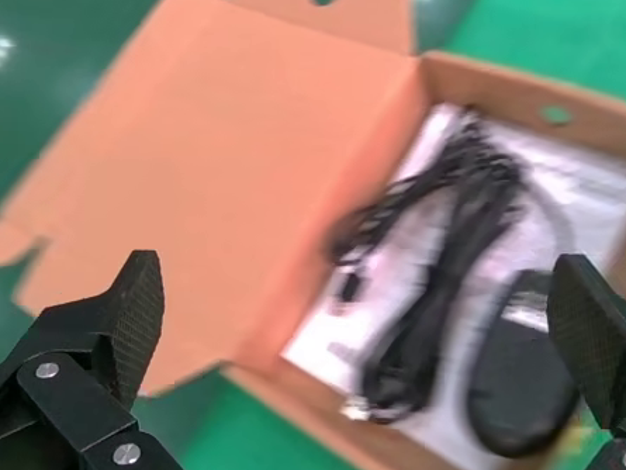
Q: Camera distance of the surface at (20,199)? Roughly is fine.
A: About 0.53 m
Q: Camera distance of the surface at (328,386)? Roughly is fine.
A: About 0.38 m
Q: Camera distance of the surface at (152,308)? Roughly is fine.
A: About 0.15 m
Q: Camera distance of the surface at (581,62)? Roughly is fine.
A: About 0.42 m
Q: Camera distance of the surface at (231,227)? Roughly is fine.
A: About 0.44 m
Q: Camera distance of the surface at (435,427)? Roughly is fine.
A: About 0.35 m
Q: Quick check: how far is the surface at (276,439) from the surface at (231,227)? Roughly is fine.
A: About 0.15 m
